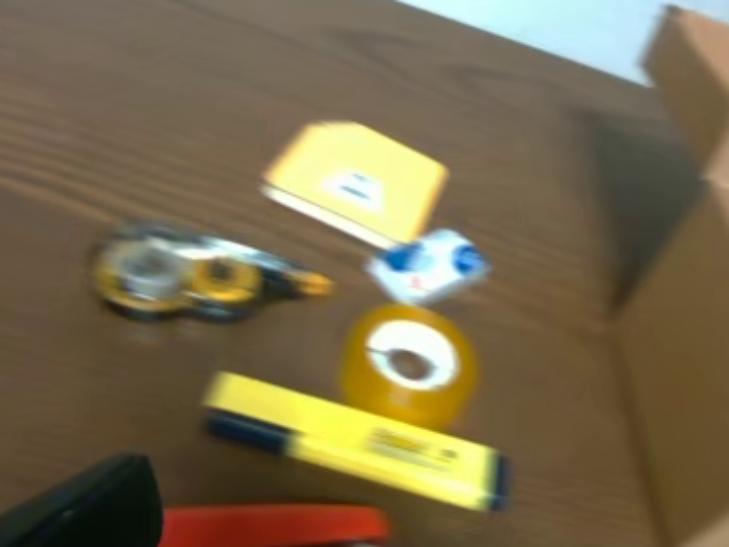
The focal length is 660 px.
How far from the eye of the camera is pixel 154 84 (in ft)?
1.306

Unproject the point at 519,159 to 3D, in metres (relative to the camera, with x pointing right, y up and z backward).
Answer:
(0.108, 0.079, -0.444)

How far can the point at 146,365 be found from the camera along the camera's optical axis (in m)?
0.269

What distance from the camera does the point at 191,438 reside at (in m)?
0.251

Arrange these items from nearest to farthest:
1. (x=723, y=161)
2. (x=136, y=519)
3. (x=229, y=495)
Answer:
(x=136, y=519) < (x=229, y=495) < (x=723, y=161)

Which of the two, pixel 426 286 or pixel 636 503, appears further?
pixel 426 286

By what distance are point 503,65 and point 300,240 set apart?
0.982ft

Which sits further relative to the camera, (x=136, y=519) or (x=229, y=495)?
(x=229, y=495)

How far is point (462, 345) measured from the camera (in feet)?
0.953

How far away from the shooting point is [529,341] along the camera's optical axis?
0.324m

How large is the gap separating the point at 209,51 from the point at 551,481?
336mm

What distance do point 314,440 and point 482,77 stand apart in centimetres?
36.3

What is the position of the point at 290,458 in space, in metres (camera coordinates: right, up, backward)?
(-0.027, -0.069, -0.254)

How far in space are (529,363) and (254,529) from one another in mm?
156

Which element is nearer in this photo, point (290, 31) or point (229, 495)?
point (229, 495)

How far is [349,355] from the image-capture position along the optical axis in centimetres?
27.9

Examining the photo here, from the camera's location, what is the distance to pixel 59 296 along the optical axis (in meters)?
0.282

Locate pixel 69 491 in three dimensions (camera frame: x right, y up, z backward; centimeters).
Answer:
(-3.5, -2.6, -8.4)

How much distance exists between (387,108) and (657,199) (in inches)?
8.08

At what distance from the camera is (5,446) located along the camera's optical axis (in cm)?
23.6

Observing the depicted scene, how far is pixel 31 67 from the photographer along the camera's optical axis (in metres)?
0.381

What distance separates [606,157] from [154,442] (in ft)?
1.235

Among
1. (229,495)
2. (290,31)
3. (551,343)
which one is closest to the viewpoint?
(229,495)
